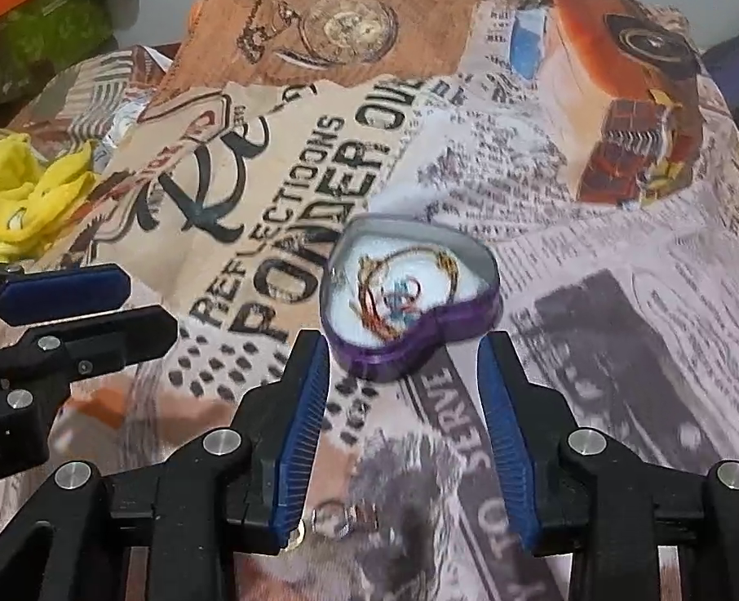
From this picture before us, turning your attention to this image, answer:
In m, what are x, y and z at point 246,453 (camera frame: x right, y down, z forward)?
(-0.021, 0.026, 0.081)

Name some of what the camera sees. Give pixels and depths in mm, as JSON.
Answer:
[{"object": "purple heart-shaped tin", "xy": [479, 318], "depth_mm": 273}]

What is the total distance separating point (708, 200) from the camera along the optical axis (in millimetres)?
342

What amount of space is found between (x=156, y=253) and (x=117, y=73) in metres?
0.863

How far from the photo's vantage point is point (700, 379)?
0.227 m

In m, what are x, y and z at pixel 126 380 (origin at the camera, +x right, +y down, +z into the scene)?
(-0.135, 0.049, 0.257)

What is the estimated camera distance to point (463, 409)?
0.246m

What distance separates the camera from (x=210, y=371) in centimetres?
27.6

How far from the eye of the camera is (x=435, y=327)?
0.266 metres

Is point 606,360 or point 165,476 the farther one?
point 606,360

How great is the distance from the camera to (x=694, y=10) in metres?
1.062

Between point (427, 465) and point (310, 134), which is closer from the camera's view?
point (427, 465)

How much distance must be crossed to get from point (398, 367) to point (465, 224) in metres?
0.126

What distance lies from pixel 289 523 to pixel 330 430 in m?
0.180

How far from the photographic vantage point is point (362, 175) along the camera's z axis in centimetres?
36.8

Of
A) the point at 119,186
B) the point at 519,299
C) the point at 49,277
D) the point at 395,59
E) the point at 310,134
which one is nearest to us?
the point at 49,277

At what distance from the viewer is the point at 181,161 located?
1.262 ft

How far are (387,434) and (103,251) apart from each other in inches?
9.25
